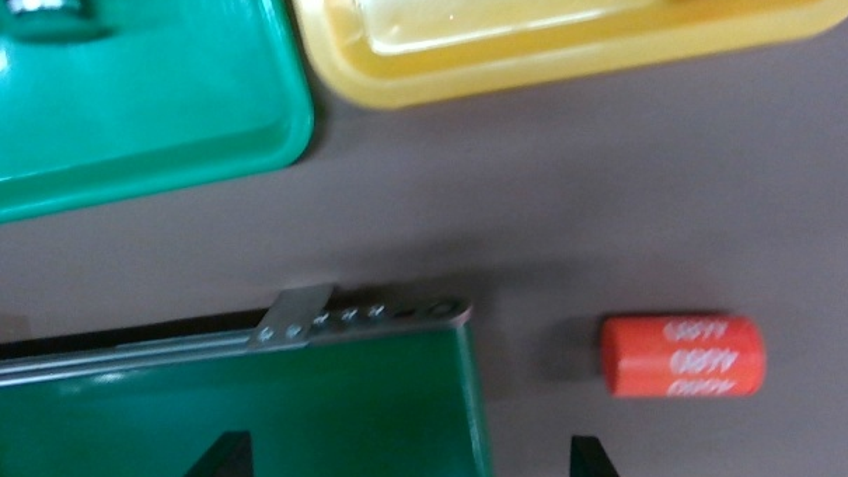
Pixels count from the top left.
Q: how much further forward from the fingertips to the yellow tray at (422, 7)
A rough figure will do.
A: 13 centimeters.
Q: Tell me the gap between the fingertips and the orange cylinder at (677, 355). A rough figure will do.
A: 20 centimeters.
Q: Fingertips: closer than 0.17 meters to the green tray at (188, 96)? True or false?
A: False.
